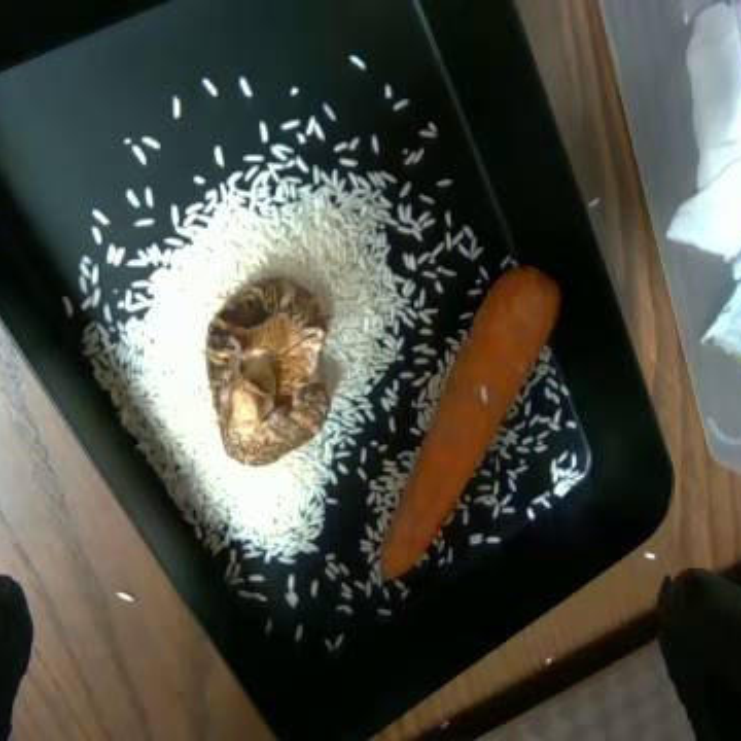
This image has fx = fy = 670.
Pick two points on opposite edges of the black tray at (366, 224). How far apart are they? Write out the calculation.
Real span ≈ 19.6 cm
Opposite edges: (68, 420), (547, 107)
Span in the image = √((547 - 68)² + (420 - 107)²) = 572 px
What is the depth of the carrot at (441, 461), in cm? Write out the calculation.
Real span ≈ 13.5 cm
Opposite edges: (382, 574), (541, 271)
Span in the image = √((541 - 382)² + (574 - 271)²) = 342 px
Distance = focal length · real span / span in the image = 670 · 13.5 / 342 = 26.4 cm
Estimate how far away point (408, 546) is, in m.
0.267
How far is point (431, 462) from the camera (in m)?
0.261
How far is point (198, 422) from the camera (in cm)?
24.5
